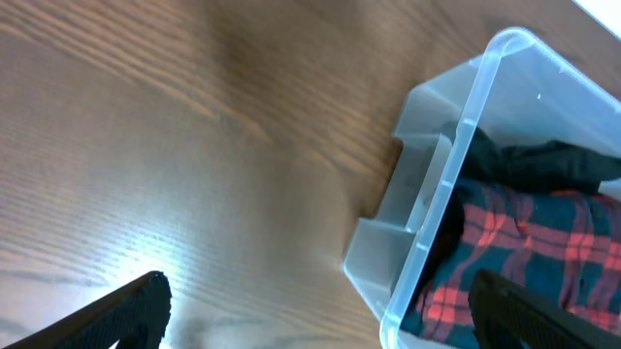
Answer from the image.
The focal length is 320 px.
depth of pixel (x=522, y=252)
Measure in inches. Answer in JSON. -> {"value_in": 11.1}
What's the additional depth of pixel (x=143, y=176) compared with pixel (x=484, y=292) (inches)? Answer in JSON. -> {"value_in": 8.1}
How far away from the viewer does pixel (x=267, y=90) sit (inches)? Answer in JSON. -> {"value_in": 12.6}
